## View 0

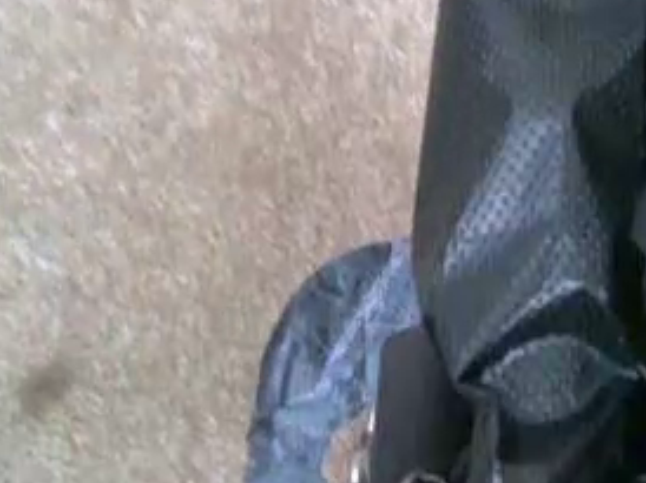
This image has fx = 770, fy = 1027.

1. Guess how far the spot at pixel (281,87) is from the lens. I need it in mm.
about 348 mm
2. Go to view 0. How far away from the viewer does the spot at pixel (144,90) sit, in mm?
about 328 mm
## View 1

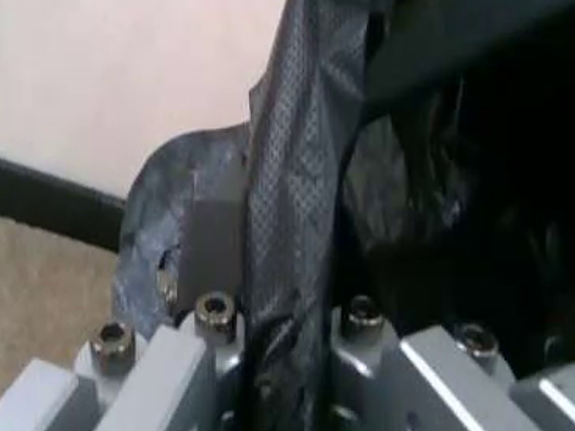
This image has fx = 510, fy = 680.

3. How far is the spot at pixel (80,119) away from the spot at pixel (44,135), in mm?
about 46 mm
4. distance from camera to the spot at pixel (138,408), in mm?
about 71 mm
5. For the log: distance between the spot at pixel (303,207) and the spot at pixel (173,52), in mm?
about 384 mm
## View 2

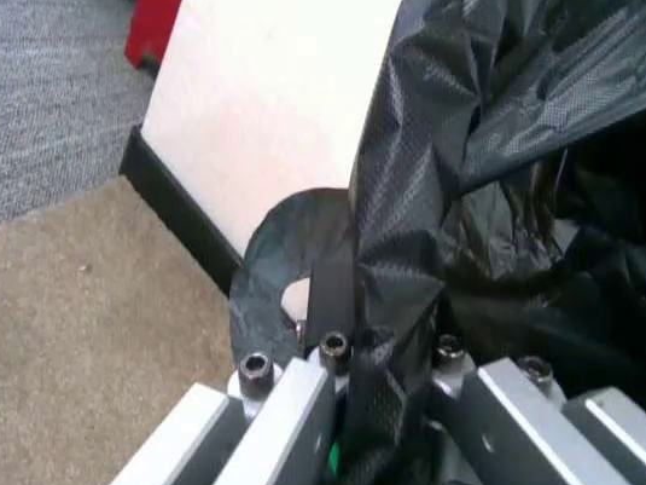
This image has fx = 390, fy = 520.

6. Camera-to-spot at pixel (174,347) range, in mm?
about 458 mm
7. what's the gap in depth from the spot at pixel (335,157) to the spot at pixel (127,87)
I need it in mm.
about 233 mm
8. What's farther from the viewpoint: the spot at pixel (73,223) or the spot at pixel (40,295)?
the spot at pixel (73,223)
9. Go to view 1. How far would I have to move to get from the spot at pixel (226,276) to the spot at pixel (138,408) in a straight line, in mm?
about 34 mm
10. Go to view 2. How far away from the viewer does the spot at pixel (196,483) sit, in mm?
about 71 mm
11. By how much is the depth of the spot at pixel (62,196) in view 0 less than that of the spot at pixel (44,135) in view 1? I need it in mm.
182 mm
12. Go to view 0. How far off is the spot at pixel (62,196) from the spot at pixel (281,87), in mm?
about 98 mm
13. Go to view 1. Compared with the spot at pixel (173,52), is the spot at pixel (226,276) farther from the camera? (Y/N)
N
